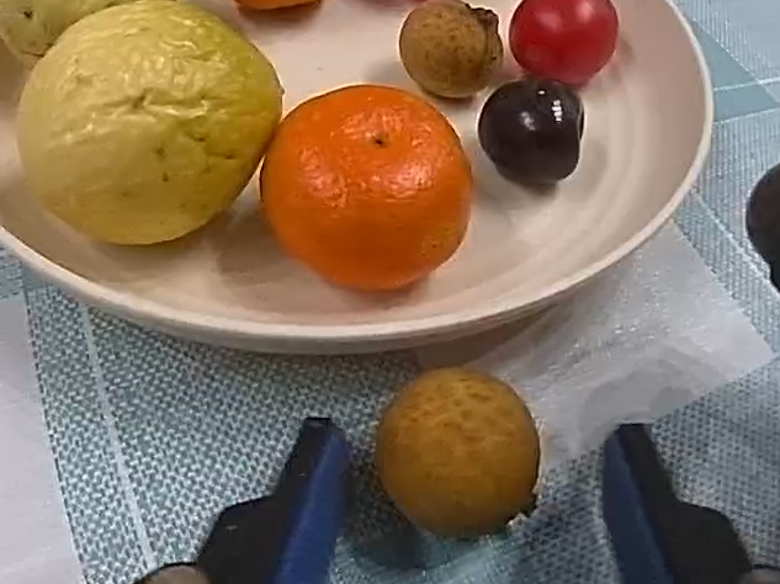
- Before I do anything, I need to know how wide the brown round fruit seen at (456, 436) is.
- 2.9 cm
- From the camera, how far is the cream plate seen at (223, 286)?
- 15.9 cm
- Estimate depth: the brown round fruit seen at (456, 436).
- 12.8 cm
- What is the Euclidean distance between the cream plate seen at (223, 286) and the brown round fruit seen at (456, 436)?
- 6.5 cm
